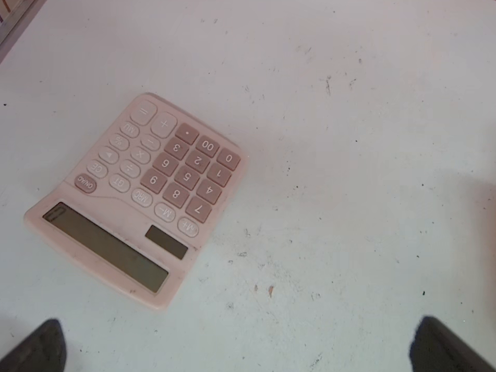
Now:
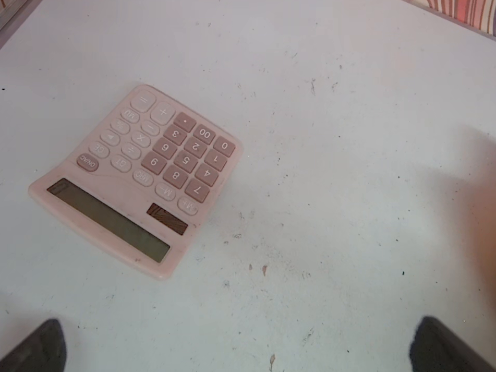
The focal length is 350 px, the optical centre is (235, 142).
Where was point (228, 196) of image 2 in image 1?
[233, 211]
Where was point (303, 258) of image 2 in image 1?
[312, 277]
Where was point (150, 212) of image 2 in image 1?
[149, 235]
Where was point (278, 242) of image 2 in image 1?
[286, 260]
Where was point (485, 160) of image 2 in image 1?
out of view
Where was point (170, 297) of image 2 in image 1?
[172, 319]
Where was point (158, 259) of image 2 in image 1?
[154, 289]
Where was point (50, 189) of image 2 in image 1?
[45, 215]
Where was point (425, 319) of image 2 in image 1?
on the gripper
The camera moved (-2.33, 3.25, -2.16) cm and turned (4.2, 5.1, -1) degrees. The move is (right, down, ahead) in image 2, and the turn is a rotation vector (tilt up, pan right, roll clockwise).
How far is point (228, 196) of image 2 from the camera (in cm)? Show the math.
Match in image 1: (233, 211)
Lens distortion: small
Corrected for the turn = (233, 211) rotated by (-4.2, -5.1, 1) degrees = (200, 238)
Shift in y = 238 - 196 = 42 px
Pixels from centre = 238 - 142 = 96 px
Depth = (focal length · move down - pixels from centre · move ahead) / shift = (350 · 3.25 - 96 · (-2.16)) / 42 = (1137.5 - (-207.36)) / 42 = 1344.86 / 42 = 32.0 cm
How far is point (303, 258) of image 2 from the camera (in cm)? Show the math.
Match in image 1: (312, 277)
Lens distortion: small, but non-square pixels can throw off triangulation
Depth by eye ≈ 31.3 cm
